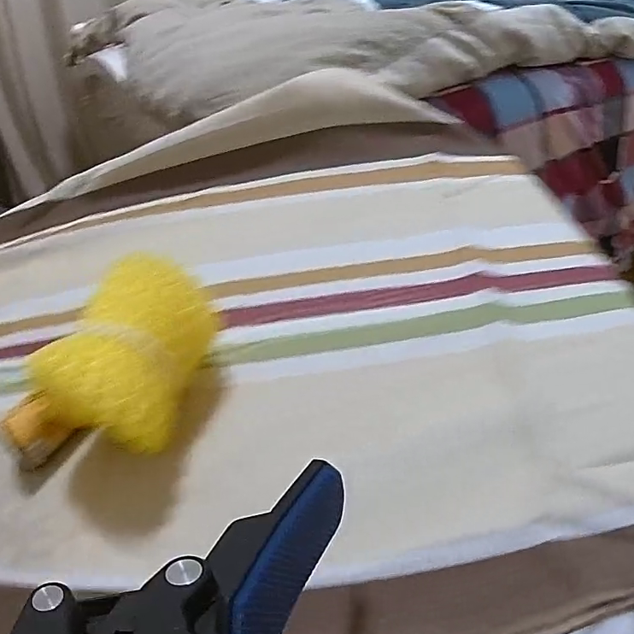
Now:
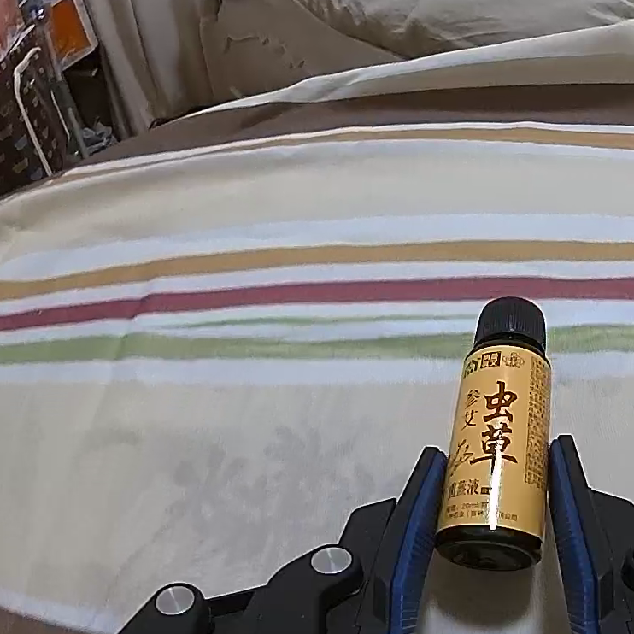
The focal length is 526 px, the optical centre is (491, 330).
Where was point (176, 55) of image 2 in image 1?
[64, 132]
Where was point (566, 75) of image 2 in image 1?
[243, 139]
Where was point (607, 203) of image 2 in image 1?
[227, 251]
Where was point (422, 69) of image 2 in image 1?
[137, 158]
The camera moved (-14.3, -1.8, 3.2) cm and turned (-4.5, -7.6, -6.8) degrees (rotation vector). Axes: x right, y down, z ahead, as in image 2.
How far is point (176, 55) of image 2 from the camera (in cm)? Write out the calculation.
In image 1: (64, 132)
Lens distortion: too large to triangulate
Depth by eye ≈ 134.0 cm
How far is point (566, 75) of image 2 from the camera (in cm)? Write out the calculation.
In image 1: (243, 139)
Lens distortion: too large to triangulate
Depth by eye ≈ 26.5 cm
